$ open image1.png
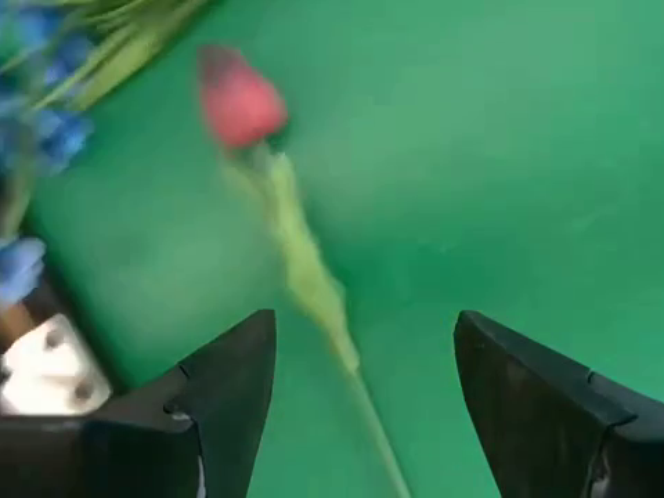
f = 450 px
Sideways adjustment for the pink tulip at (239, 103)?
44 mm left.
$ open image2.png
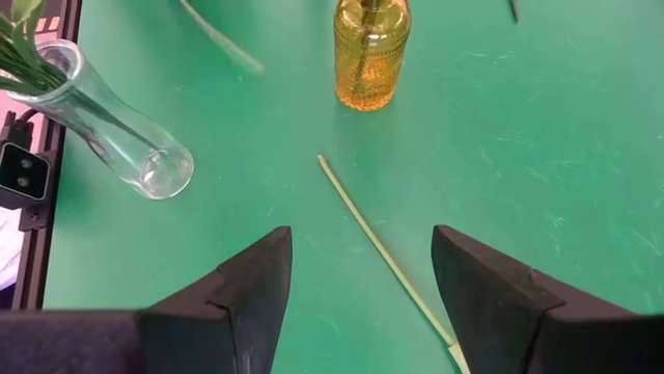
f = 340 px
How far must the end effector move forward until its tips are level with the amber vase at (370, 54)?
201 mm ahead.
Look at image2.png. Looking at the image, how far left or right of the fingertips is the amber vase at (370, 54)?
Approximately 22 mm right.
